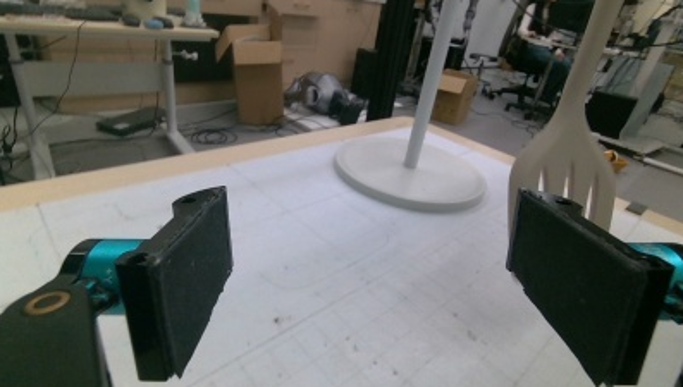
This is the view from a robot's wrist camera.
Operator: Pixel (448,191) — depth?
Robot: 469 millimeters or so.
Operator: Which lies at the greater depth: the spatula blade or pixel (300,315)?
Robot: It would be pixel (300,315).
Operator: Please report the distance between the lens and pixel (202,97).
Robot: Roughly 2623 millimeters from the viewpoint.
